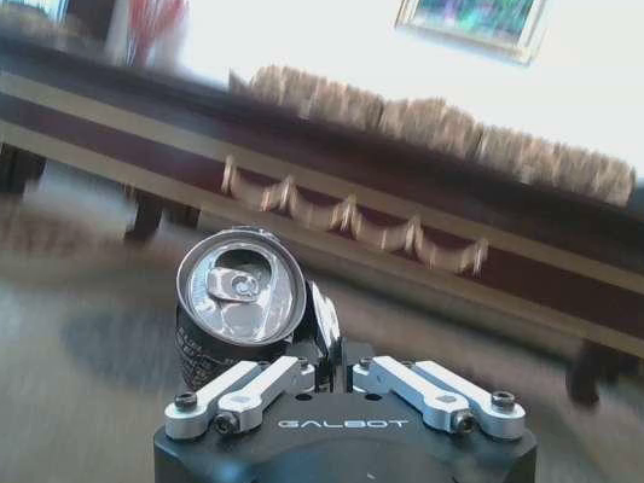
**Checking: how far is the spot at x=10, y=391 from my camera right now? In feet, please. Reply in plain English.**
Close to 2.1 feet.

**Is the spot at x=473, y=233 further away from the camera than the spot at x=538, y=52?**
no

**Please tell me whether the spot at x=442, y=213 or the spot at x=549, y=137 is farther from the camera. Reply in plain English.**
The more distant is the spot at x=549, y=137.

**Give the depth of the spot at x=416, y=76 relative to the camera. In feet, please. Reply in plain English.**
8.6 feet, roughly.

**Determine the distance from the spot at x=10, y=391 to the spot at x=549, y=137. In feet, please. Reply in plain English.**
It comes to 8.6 feet.

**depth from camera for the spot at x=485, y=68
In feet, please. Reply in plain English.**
Approximately 8.4 feet.

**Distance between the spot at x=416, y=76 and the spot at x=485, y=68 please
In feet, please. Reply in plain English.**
Looks like 1.2 feet.

